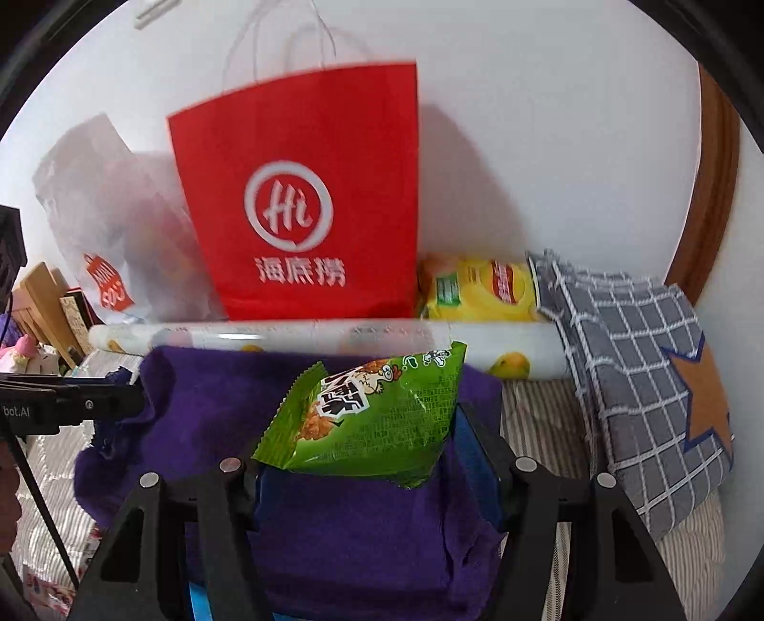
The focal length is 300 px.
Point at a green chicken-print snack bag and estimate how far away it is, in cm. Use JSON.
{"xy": [373, 421], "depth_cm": 8.8}
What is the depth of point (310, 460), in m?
0.079
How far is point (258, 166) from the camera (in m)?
0.205
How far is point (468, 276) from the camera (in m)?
0.326
